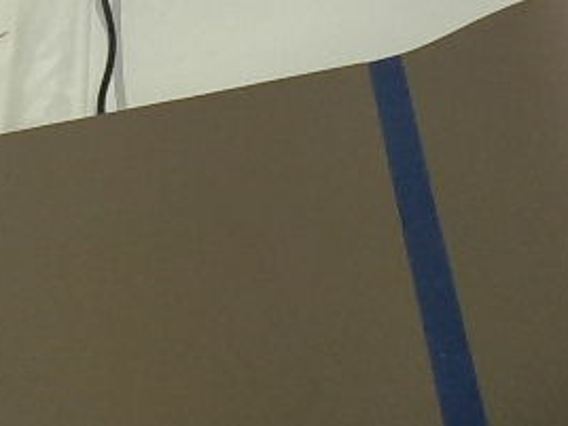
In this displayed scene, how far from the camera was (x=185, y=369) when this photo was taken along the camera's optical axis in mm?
256

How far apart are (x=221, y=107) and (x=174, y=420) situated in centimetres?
10.5

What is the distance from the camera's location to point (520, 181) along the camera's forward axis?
27.4 centimetres

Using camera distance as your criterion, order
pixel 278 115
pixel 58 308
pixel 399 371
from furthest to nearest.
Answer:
pixel 278 115 → pixel 58 308 → pixel 399 371

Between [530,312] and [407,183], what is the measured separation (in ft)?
0.172

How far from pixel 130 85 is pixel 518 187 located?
24.7cm

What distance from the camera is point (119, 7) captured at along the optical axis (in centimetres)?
50.5

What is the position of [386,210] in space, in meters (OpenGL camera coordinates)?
(0.028, 0.000, -0.276)

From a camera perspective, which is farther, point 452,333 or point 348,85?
point 348,85

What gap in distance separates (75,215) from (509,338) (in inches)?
5.15

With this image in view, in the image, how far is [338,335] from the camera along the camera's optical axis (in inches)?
10.05

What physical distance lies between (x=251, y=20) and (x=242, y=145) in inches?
7.91

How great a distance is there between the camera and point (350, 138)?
0.961 feet

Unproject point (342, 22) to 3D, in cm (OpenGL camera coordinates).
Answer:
(2.7, 8.9, -47.6)

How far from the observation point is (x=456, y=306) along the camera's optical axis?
25.5 cm

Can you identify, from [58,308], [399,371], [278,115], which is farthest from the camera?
[278,115]

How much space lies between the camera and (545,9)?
0.994ft

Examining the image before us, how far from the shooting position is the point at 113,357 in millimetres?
262

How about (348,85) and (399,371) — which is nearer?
(399,371)

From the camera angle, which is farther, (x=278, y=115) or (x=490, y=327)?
(x=278, y=115)

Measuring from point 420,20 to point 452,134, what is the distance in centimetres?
19.4

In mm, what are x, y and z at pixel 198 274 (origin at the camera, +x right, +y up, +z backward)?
(-24, -17, -274)

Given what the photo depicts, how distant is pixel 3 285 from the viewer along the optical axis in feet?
0.926
